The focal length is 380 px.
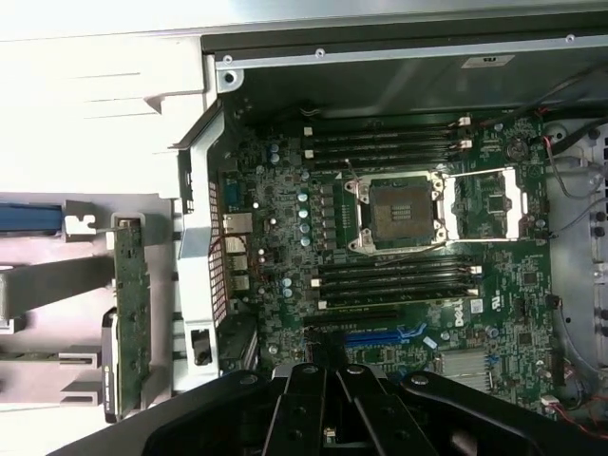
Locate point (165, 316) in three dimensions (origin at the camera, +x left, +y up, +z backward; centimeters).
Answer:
(13.6, -8.3, -36.8)

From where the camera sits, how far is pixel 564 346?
363 mm

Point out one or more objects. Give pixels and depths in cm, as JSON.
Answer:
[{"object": "board", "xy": [286, 210], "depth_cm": 35.0}]

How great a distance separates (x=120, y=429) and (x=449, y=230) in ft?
1.05

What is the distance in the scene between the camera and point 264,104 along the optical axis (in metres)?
0.29

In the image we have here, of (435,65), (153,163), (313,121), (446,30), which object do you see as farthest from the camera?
(153,163)

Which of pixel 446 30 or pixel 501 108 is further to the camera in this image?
pixel 501 108

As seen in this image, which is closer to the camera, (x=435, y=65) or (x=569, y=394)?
(x=435, y=65)

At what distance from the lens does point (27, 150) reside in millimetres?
367

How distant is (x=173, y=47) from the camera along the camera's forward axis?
0.20m

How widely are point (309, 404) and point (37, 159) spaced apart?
40.2 centimetres

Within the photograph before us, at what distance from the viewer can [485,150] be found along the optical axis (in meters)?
0.35

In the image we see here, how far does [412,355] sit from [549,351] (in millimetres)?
135

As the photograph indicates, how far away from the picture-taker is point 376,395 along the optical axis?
0.300 feet

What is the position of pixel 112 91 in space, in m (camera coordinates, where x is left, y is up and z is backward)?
(0.187, 0.139, -0.365)

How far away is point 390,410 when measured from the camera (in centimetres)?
8.4

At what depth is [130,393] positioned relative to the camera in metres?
0.31

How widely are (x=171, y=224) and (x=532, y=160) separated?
0.35m
